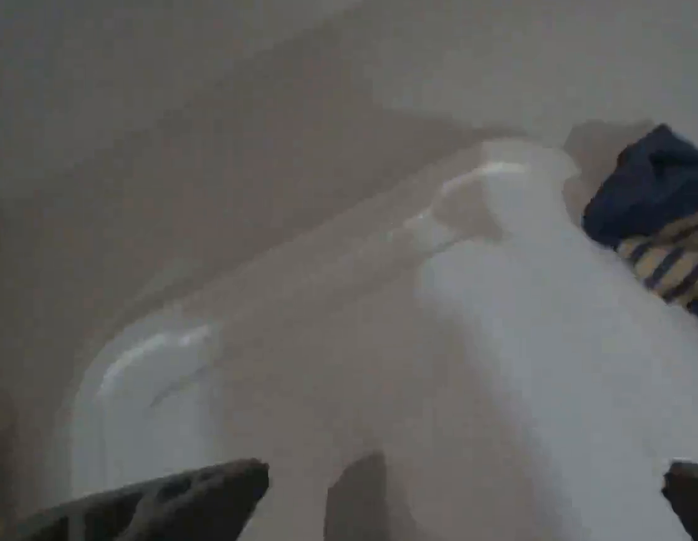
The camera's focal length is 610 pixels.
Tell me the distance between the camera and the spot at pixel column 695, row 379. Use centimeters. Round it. 21 centimetres
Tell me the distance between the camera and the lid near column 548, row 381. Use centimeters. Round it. 24 centimetres
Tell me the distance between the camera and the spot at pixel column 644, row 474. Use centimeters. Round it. 20 centimetres
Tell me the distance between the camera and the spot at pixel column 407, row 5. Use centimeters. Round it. 45 centimetres
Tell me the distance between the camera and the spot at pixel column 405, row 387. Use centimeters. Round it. 26 centimetres
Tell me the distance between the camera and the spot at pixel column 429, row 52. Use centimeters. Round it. 41 centimetres
